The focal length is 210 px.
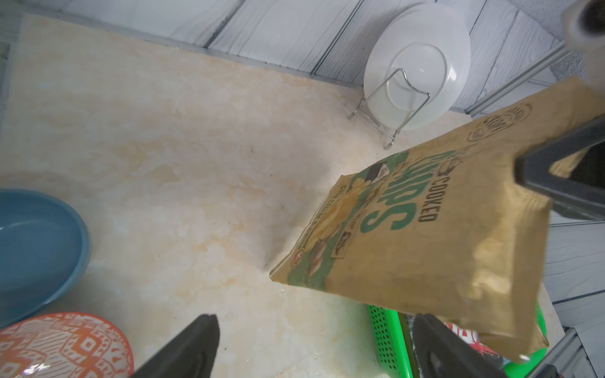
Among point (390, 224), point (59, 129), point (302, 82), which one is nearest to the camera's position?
point (390, 224)

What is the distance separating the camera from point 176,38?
1.211 feet

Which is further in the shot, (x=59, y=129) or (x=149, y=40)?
(x=149, y=40)

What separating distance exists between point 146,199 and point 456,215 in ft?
1.097

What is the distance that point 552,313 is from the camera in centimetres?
59.6

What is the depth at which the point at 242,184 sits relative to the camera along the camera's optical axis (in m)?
0.335

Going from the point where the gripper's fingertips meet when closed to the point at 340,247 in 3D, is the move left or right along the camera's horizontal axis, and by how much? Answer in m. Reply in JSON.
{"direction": "right", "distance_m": 0.026}

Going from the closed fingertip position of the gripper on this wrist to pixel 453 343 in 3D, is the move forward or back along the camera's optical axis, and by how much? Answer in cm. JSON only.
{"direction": "back", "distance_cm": 2.6}

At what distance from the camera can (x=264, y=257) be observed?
0.316 meters

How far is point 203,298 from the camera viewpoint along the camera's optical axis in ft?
0.881

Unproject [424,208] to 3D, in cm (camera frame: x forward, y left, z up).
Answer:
(14.1, -7.6, -0.5)

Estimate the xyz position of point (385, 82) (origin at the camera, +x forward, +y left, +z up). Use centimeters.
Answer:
(40.3, -14.6, 21.0)

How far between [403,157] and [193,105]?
328mm

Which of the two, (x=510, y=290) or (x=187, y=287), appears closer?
(x=510, y=290)

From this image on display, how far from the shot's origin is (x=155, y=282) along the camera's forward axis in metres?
0.253

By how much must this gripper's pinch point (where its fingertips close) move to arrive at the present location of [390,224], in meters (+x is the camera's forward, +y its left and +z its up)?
(0.057, -0.058, 0.034)

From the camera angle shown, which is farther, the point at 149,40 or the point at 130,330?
the point at 149,40

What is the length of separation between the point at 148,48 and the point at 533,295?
1.674 feet

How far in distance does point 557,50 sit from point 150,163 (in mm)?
1008

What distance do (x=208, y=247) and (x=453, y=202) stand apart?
0.928 ft

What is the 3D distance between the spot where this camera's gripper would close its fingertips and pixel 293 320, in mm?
240

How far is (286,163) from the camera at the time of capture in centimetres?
38.2

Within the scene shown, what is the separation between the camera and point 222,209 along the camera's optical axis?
0.311 metres

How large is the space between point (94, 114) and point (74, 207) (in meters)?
0.122

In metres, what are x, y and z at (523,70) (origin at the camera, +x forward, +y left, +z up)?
(0.645, -0.652, 0.373)

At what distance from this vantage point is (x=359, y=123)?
497 millimetres

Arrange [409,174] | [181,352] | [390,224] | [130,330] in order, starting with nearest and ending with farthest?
[181,352] → [390,224] → [409,174] → [130,330]
